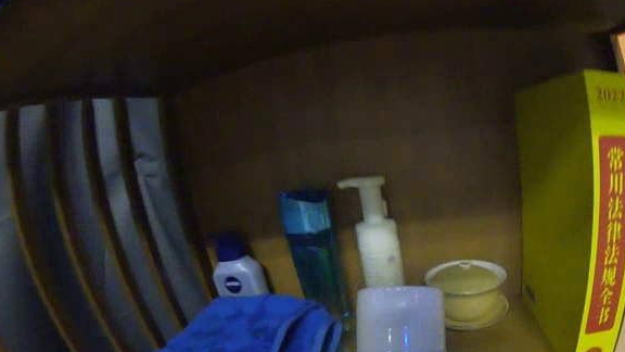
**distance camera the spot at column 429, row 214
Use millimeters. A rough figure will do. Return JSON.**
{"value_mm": 380}

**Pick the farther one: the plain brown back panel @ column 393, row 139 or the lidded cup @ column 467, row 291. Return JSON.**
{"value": "plain brown back panel"}

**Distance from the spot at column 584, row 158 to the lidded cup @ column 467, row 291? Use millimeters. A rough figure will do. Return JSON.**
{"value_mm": 197}

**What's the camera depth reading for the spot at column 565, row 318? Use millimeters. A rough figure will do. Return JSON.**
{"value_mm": 218}

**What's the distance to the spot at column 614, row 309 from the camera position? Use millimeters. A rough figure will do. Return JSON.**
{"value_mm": 179}

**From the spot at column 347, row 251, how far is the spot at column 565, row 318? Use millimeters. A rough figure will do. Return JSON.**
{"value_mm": 258}

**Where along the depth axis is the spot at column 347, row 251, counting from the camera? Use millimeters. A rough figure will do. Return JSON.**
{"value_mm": 411}

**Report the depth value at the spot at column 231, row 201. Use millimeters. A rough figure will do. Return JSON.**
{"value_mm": 450}

